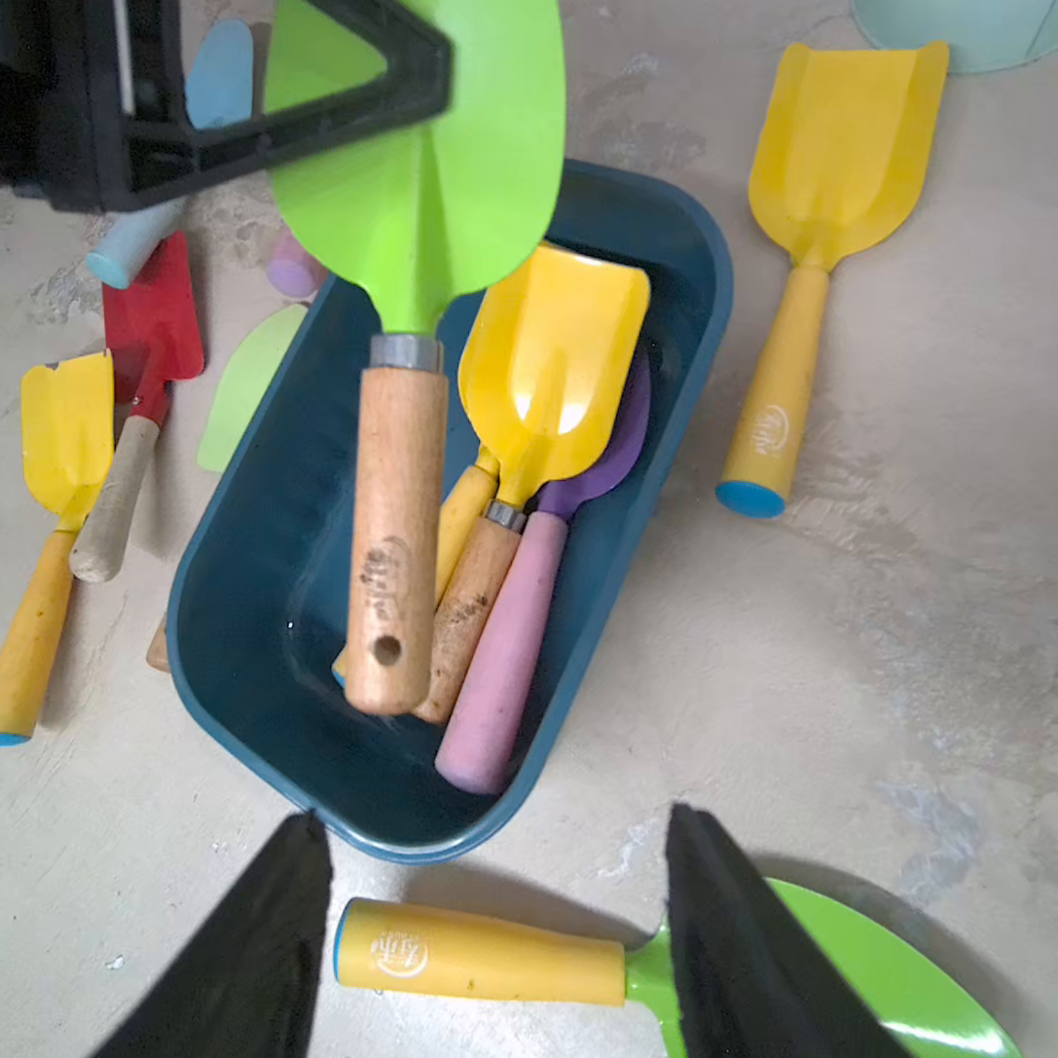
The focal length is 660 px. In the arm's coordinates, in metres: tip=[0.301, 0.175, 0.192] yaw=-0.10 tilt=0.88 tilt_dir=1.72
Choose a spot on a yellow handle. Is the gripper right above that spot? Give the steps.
Yellow handle: pixel (402, 946)
Where the gripper would land: (626, 801)
Offset right in the picture ≈ -0.078 m
Offset up in the picture ≈ -0.044 m
Picture right, in the arm's axes = (cos(yaw), sin(yaw)) = (cos(-0.10), sin(-0.10)) = (0.995, -0.100)
Picture up, in the arm's axes = (-sin(yaw), cos(yaw)) = (0.100, 0.995)
Move = offset right · picture right + offset up · picture up = -0.078 · (0.995, -0.100) + (-0.044) · (0.100, 0.995) = (-0.082, -0.036) m
Goal = tip + move = (0.301, 0.175) + (-0.082, -0.036) = (0.219, 0.139) m
Length of the move = √((-0.082)² + (-0.036)²) = 0.090 m
Lined up (within 0.02 m)? 0.090 ≥ 0.02, so no
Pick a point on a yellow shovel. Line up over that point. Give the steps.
Yellow shovel: pixel (844, 152)
Where the gripper would land: (626, 801)
Offset right in the picture ≈ 0.113 m
Offset up in the picture ≈ 0.247 m
Picture right, in the arm's axes = (cos(yaw), sin(yaw)) = (cos(-0.10), sin(-0.10)) = (0.995, -0.100)
Picture up, in the arm's axes = (-sin(yaw), cos(yaw)) = (0.100, 0.995)
Move = offset right · picture right + offset up · picture up = 0.113 · (0.995, -0.100) + 0.247 · (0.100, 0.995) = (0.137, 0.234) m
Goal = tip + move = (0.301, 0.175) + (0.137, 0.234) = (0.438, 0.409) m
Length of the move = √(0.137² + 0.234²) = 0.271 m
Already lined up (within 0.02 m)? 0.271 ≥ 0.02, so no
